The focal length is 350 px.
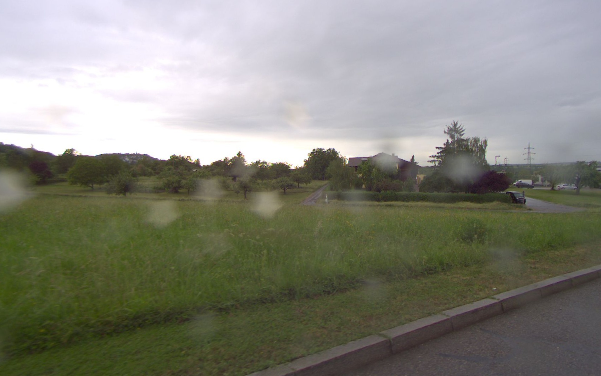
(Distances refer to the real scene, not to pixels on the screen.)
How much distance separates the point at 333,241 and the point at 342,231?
1.11 m

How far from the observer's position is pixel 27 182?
70406 mm

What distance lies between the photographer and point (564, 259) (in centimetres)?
651

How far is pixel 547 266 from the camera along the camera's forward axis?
580 centimetres

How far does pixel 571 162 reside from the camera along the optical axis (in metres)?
75.3

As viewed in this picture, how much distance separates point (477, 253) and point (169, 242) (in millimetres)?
5448

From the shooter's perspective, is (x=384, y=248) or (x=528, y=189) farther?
(x=528, y=189)

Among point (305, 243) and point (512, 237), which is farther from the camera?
point (512, 237)

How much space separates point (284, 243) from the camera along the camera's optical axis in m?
5.80

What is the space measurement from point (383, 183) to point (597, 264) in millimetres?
58716

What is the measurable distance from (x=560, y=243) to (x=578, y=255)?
1.27 metres

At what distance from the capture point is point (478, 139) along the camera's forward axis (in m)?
69.1

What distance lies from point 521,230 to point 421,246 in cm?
317

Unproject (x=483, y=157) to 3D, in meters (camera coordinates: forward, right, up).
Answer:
(67.77, 35.53, 5.67)

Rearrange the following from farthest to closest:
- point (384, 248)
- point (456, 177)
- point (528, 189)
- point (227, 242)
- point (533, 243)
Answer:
point (528, 189), point (456, 177), point (533, 243), point (384, 248), point (227, 242)

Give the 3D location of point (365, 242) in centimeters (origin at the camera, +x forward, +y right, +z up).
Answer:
(610, 114, -92)

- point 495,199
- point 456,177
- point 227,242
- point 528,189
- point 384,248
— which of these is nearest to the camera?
point 227,242

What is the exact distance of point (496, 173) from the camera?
60.2m

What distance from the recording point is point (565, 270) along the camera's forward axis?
572 centimetres

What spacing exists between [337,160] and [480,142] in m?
28.7

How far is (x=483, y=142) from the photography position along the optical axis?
6923 cm

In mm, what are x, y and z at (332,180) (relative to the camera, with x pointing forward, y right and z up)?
(71588, 6507, 1472)

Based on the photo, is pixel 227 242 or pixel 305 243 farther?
pixel 305 243
